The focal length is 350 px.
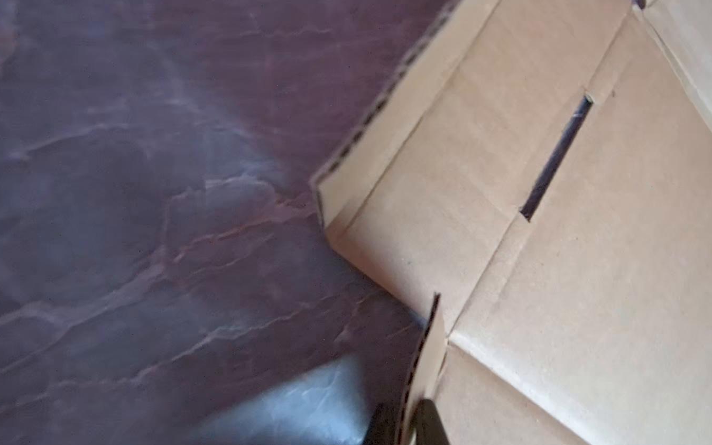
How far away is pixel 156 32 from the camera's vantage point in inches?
4.05

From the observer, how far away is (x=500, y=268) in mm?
119

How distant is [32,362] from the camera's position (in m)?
0.099

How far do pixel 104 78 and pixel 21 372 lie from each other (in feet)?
0.230

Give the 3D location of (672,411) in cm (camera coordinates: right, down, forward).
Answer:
(13.8, 7.8, 13.9)

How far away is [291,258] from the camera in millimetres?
112

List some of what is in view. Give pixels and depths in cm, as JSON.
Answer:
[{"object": "paper box", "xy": [616, 287], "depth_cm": 13.2}]

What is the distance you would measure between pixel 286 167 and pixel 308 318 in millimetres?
43

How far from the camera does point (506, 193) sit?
0.392 ft

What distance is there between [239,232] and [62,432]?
6.1 cm

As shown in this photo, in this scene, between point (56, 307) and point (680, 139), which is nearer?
point (56, 307)

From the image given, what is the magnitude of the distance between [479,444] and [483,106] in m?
0.109

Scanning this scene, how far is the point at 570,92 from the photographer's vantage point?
0.419 ft

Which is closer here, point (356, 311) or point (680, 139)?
point (356, 311)

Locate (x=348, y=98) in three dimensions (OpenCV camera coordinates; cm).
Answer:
(-0.2, -3.7, 11.4)

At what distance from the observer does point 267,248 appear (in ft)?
0.362

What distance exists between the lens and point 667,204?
0.142 metres
